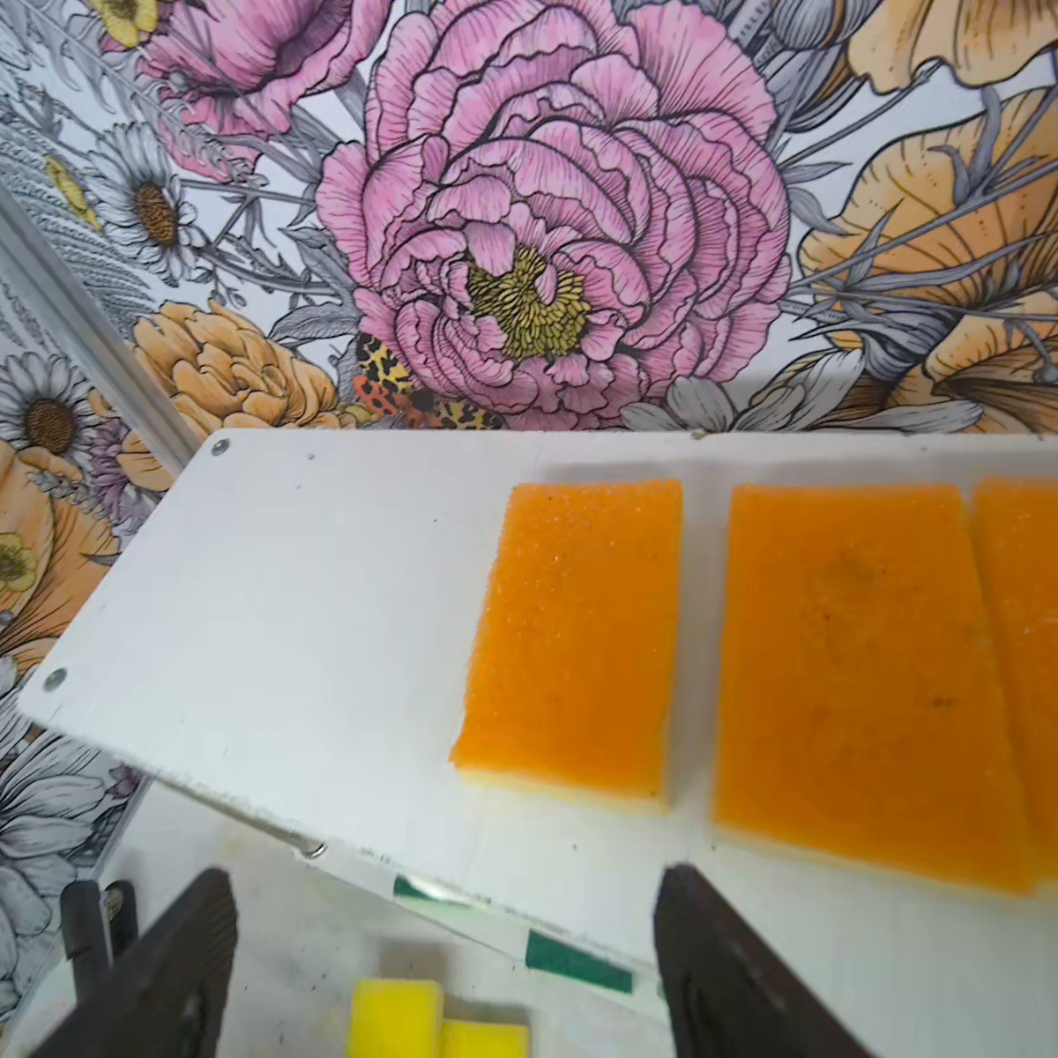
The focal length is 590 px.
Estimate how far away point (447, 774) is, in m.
0.213
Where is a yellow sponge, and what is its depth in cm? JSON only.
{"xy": [394, 1008], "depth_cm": 44.1}
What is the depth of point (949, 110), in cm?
31.0
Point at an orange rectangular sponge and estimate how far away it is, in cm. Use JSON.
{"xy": [570, 674], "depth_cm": 19.6}
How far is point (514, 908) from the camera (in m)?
0.181
